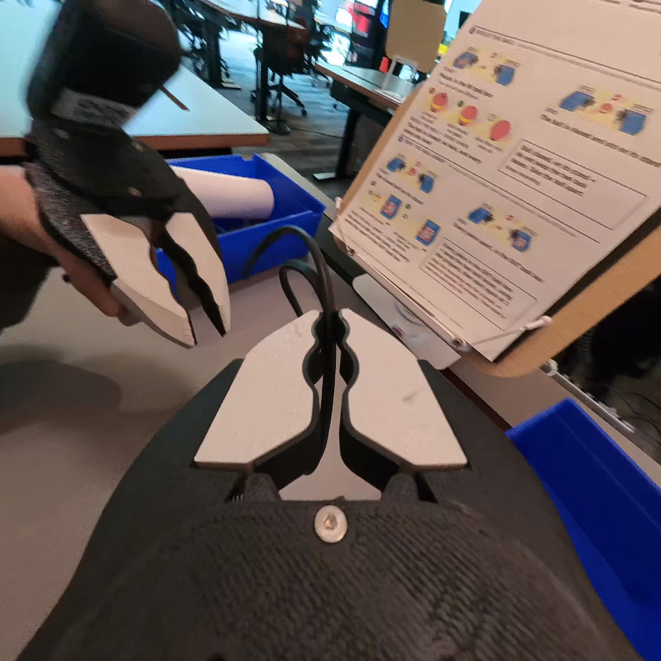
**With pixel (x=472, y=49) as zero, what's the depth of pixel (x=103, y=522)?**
-265 mm

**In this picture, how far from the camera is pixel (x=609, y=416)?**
1394 mm

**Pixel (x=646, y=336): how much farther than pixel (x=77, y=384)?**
1102 mm

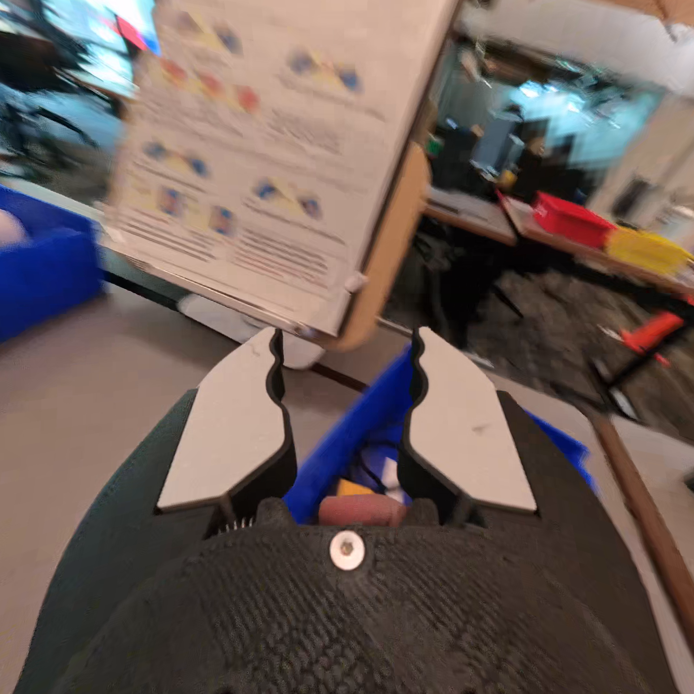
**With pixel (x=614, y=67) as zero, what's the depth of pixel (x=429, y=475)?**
-4552 mm

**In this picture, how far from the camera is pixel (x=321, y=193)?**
310 mm

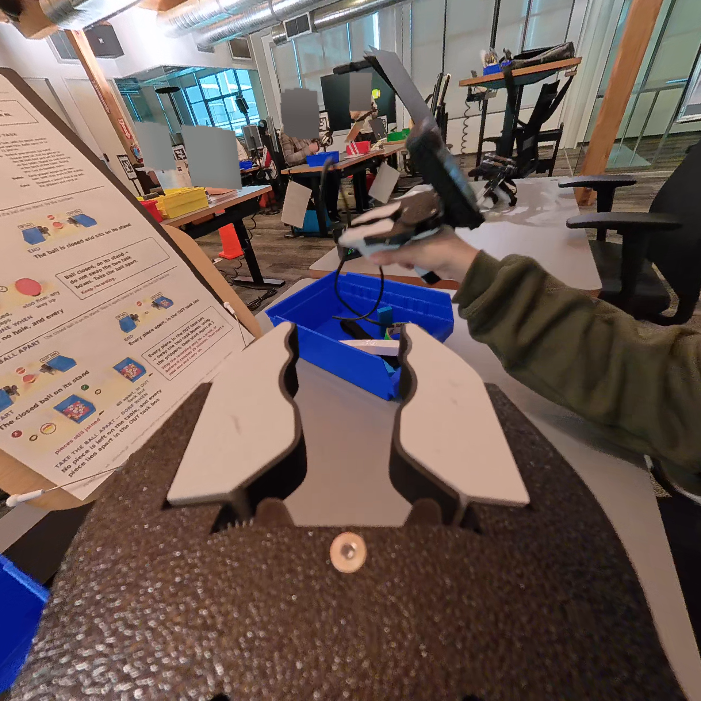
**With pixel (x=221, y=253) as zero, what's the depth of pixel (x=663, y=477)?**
-3135 mm

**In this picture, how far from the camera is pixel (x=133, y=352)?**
365 mm

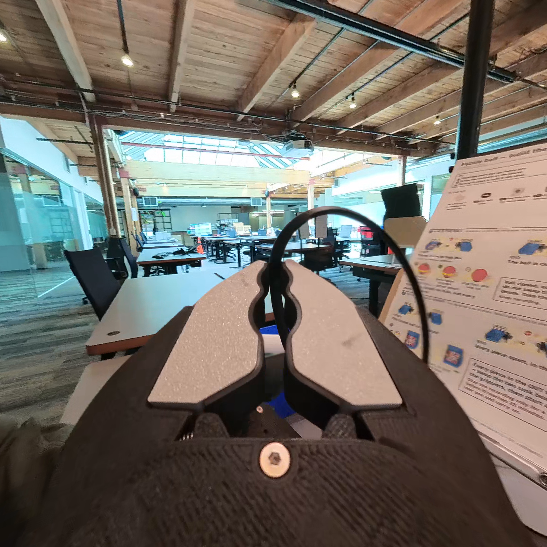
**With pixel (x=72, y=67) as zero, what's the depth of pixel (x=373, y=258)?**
-935 mm

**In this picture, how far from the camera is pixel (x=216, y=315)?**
90 mm

